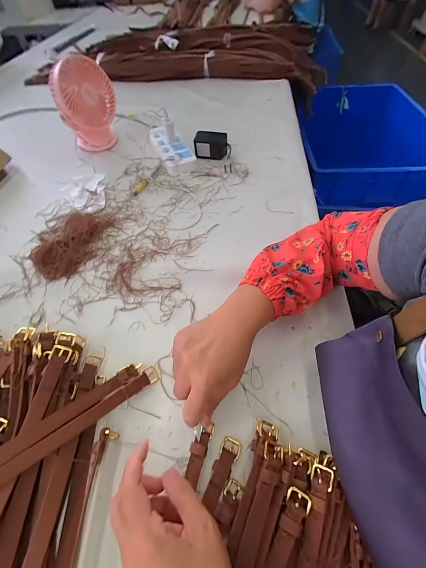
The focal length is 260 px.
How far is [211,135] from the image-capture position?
0.608 m

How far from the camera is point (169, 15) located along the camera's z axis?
41.24 inches

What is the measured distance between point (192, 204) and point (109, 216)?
6.61 inches

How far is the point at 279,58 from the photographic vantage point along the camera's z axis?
849 mm

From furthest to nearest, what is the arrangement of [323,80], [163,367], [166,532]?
1. [323,80]
2. [163,367]
3. [166,532]

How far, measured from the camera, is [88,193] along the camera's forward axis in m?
0.563

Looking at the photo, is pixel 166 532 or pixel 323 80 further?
pixel 323 80

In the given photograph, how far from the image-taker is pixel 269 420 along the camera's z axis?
31.4cm

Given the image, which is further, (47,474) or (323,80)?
(323,80)

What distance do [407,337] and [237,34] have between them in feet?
3.378

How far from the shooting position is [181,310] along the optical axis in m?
0.403

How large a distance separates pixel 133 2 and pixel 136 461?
1.947 metres

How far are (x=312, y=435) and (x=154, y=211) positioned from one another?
0.465 meters

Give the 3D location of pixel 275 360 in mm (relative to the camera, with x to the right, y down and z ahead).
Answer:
(86, 104, 353)

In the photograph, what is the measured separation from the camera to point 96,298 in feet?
1.370

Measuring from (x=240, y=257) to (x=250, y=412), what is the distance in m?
0.239

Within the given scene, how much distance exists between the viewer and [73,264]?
436 mm

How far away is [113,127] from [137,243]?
420 mm

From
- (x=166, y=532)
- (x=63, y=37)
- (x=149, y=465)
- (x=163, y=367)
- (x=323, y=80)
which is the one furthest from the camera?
(x=323, y=80)

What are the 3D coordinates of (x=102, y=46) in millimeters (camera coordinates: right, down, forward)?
(-455, -976, 1059)

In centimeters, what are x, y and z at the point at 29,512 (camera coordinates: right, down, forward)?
(-18.3, 22.8, 25.8)

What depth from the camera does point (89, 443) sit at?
29.3 centimetres

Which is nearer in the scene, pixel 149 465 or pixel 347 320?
pixel 149 465
